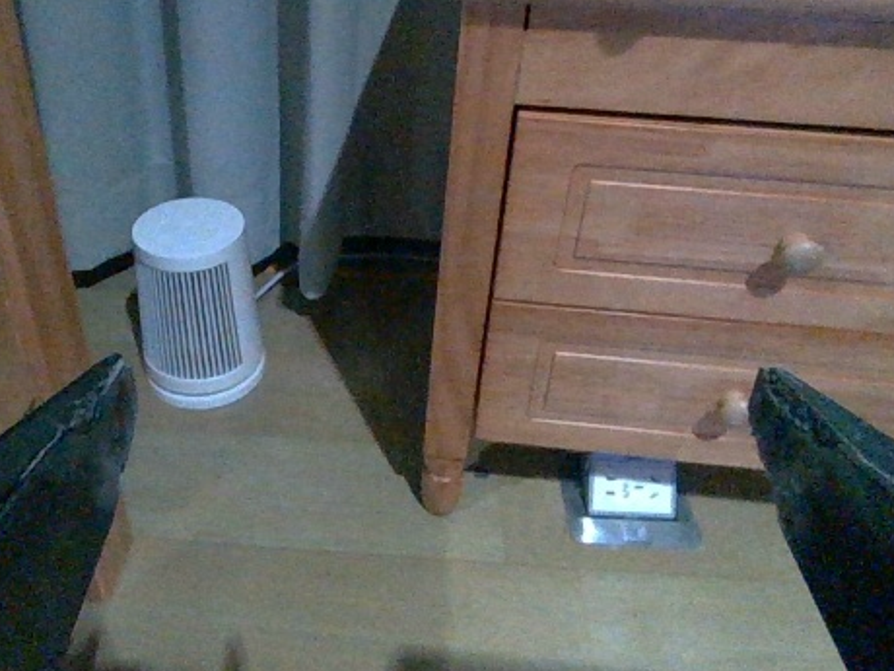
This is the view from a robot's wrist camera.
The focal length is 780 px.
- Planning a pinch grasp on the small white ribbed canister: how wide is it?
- 12.0cm.
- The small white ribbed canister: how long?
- 22.4cm.
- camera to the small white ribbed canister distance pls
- 78.0cm.
